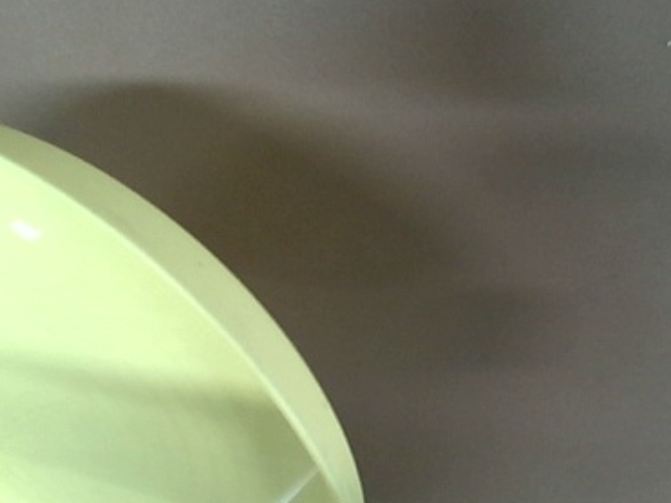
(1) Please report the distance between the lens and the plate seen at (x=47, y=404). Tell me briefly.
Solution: Maybe 0.179 m.
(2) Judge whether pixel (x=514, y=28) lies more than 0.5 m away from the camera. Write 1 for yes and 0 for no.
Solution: 0
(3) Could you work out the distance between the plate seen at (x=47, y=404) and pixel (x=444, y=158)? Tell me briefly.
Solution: Straight line: 0.133 m.
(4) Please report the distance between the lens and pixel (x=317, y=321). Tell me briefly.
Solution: Approximately 0.255 m.
